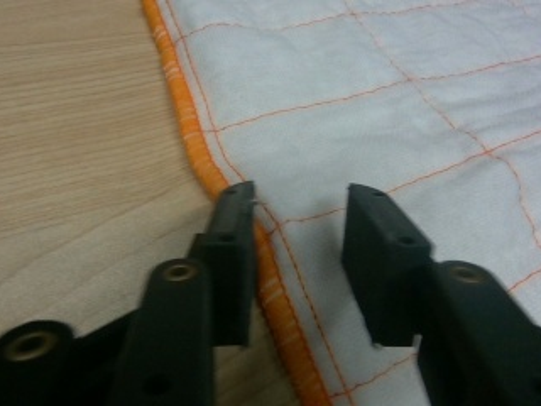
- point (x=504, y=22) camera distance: 19.0 centimetres.
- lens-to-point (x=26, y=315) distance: 9.6 centimetres.
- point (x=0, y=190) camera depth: 11.3 centimetres.
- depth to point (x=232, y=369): 9.5 centimetres.
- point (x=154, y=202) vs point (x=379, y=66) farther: Point (x=379, y=66).
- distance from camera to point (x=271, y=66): 15.4 centimetres.
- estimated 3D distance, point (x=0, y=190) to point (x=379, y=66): 15.1 centimetres.
